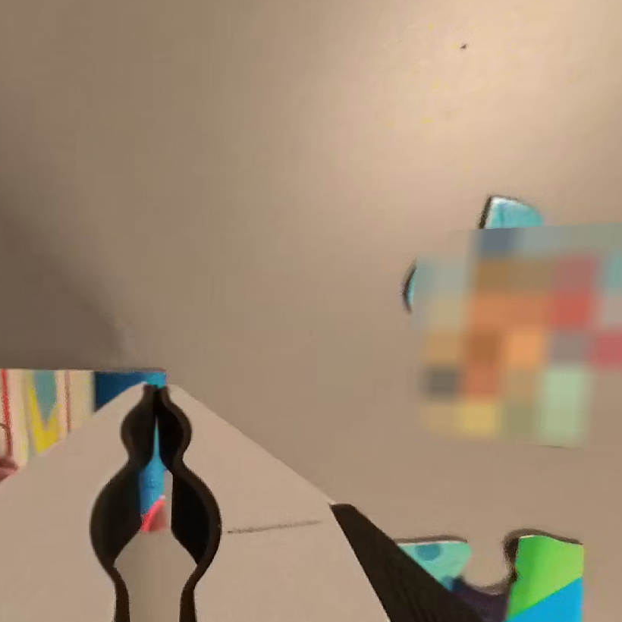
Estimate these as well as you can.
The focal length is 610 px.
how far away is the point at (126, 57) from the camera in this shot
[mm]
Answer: 176 mm.
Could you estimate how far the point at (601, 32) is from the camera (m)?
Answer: Approximately 0.21 m.
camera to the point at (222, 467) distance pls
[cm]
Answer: 10 cm, roughly.
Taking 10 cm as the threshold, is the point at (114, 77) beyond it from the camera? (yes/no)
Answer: yes
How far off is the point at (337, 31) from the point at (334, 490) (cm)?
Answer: About 12 cm, straight-line.
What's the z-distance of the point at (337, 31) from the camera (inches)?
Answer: It's roughly 8 in from the lens.
